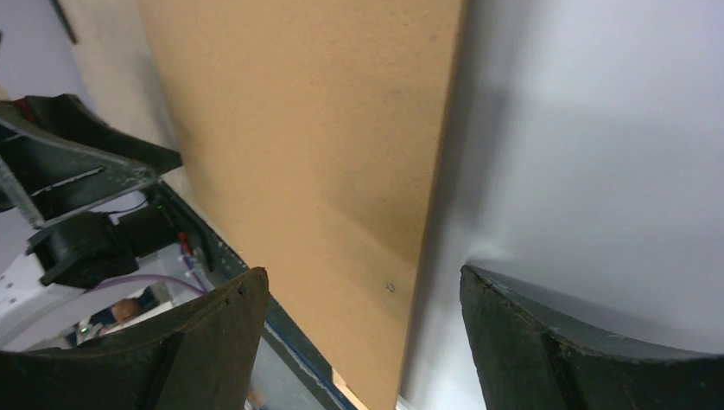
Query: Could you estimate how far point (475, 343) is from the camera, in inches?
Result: 4.8 inches
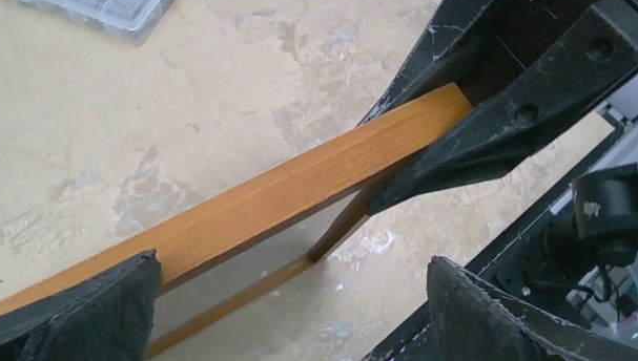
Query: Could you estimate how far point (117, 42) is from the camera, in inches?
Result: 23.7 inches
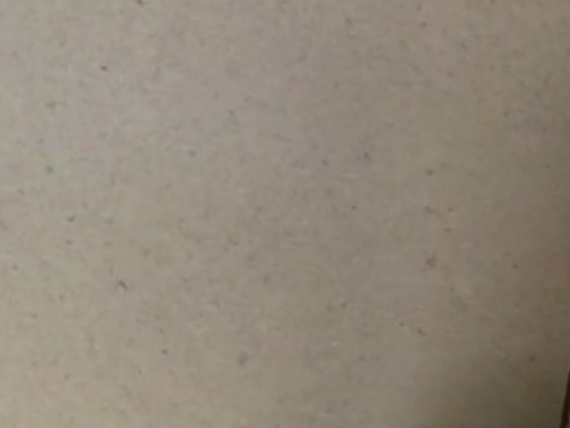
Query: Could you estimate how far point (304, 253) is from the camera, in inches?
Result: 5.4 inches
